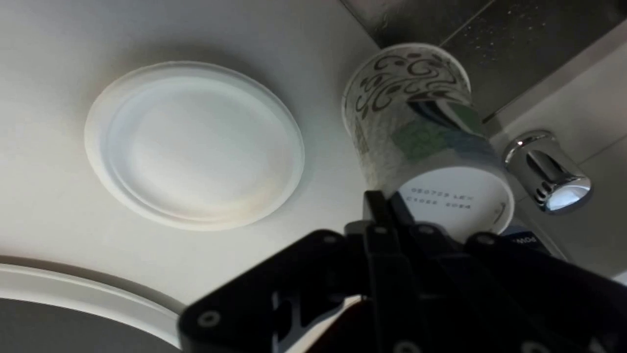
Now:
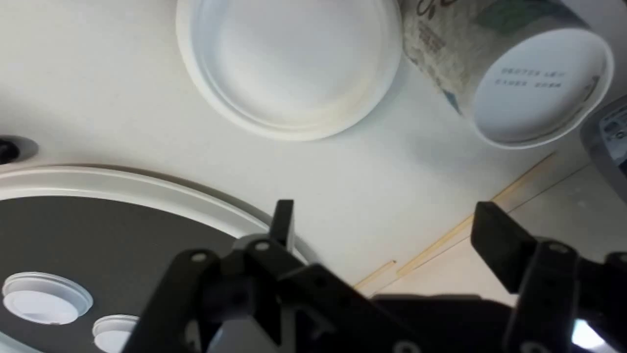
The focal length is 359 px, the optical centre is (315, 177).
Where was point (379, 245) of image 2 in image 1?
hidden
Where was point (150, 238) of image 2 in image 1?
[23, 323]
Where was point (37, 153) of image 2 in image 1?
out of view
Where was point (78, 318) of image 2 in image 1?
out of view
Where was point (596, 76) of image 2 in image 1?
moved
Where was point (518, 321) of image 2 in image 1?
on the gripper
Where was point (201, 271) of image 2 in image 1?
on the gripper
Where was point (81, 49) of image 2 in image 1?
out of view
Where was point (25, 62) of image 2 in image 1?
out of view
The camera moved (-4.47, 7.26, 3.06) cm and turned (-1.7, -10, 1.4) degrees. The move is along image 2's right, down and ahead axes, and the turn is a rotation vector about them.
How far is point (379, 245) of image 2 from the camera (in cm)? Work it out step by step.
In image 1: hidden, so can't triangulate
Depth by eye: about 42.0 cm
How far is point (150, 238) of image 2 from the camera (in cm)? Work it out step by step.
In image 1: (23, 323)
Lens distortion: small
Corrected for the turn = (23, 323) rotated by (1.7, 10, -1.4) degrees = (120, 301)
Shift in y = 301 - 238 = 63 px
Pixels from centre = 301 - 177 = 124 px
Depth = (focal length * move down - pixels from centre * move ahead) / shift = (359 * 7.26 - 124 * 3.06) / 63 = (2606.34 - 379.44) / 63 = 2226.9 / 63 = 35.3 cm
